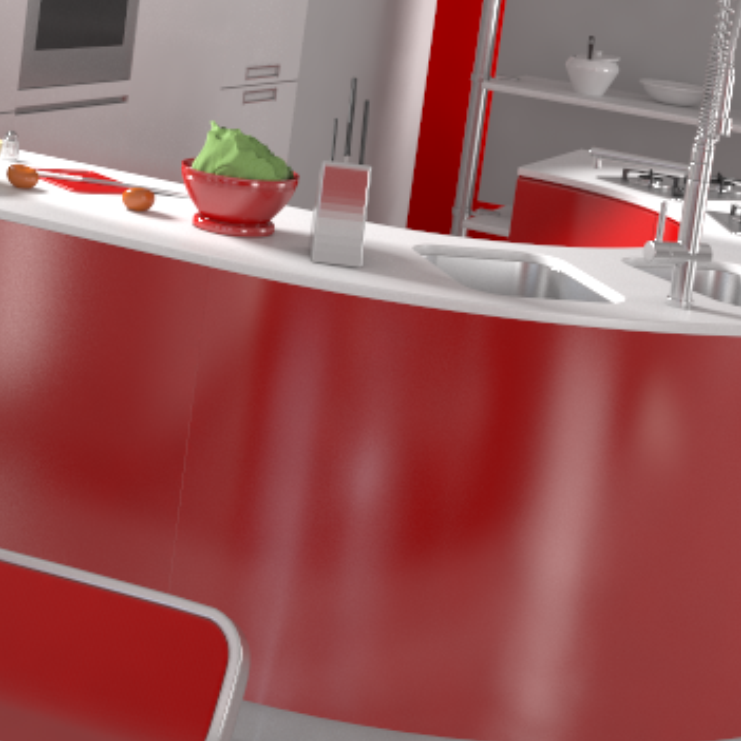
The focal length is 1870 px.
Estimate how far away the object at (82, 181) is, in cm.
389.4
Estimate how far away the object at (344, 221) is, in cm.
343.9
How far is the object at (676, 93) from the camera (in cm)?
676.8
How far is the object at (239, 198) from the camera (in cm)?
360.0
